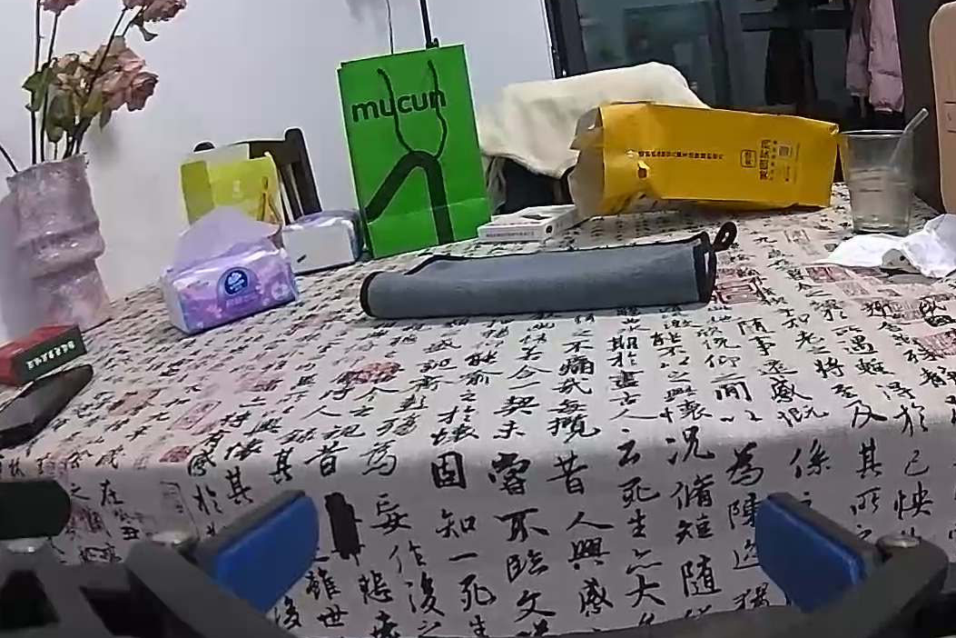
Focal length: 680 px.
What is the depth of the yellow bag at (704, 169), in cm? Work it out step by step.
Physical size ≈ 11.3 cm
Opposite edges: (701, 107), (706, 204)
Size in pixels = √((706 − 701)² + (204 − 107)²) = 97 px
Distance = focal length × physical size / size in pixels = 680 × 11.3 / 97 = 79.2 cm
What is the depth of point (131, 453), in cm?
37.5
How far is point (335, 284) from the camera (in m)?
0.766
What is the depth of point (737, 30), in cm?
216.2
